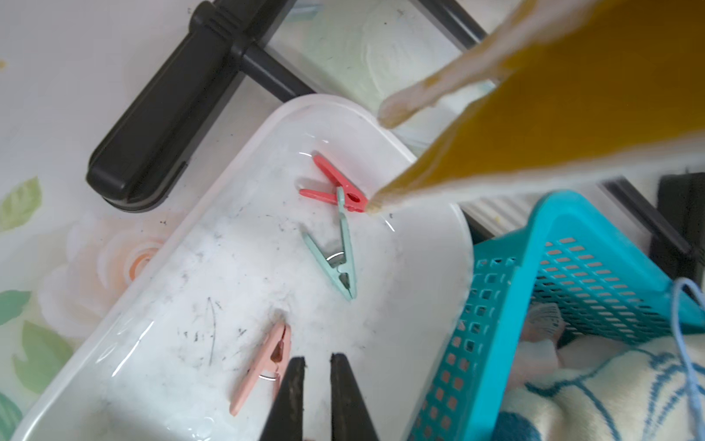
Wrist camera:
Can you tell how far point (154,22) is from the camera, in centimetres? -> 18.4
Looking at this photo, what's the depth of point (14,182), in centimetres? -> 14.6
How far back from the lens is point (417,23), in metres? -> 0.289
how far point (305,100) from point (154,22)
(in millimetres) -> 131
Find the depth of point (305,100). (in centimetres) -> 16.0
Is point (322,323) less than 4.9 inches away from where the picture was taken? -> no
